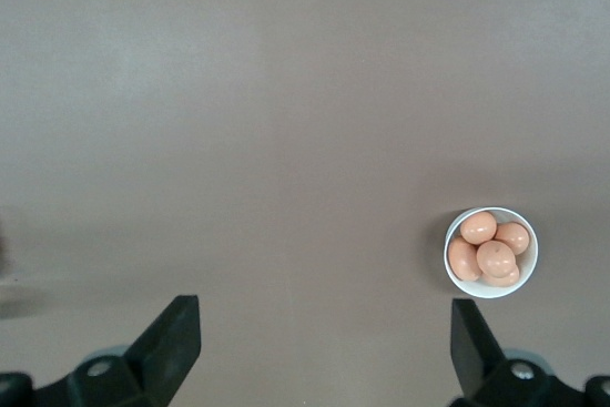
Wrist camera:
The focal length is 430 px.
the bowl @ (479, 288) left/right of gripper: right
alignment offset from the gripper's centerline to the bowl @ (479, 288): right 0.168 m / down 0.157 m
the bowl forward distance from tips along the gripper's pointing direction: 0.360 m
